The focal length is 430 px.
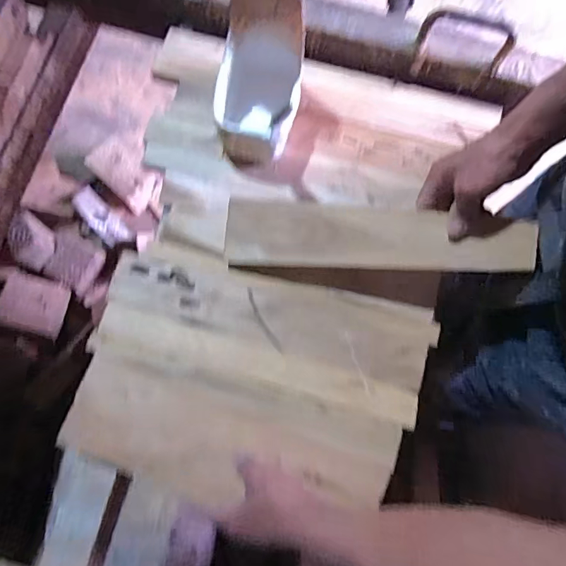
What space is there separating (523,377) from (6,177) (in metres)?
0.772

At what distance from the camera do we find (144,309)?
0.550 metres

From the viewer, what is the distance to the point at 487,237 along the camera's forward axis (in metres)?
0.490

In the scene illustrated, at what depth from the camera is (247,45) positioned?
561 mm

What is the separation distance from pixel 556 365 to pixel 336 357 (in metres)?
0.245

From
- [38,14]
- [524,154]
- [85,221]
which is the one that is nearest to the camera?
[524,154]

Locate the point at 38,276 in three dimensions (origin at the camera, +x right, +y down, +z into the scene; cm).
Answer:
(-66.4, -1.6, 116.3)

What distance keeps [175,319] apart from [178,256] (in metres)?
0.085

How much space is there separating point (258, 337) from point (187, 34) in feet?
1.545

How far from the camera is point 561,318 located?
463mm

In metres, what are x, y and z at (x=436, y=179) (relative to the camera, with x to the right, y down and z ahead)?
(0.172, -0.116, 0.486)

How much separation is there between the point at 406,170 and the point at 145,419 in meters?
0.475

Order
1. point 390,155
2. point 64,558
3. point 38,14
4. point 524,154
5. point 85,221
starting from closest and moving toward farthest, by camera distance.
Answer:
point 524,154, point 64,558, point 390,155, point 38,14, point 85,221

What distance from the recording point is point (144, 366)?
535 mm

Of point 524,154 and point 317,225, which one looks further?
point 317,225

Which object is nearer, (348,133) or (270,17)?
(270,17)

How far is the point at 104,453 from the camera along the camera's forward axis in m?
0.508

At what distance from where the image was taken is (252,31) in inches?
21.66

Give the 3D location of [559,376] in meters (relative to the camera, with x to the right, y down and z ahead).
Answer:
(0.311, 0.105, 0.493)

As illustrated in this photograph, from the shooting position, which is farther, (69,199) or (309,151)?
(69,199)

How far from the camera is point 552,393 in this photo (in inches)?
19.92

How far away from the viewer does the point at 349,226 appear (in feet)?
1.700

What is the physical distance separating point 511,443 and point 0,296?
116.8 centimetres
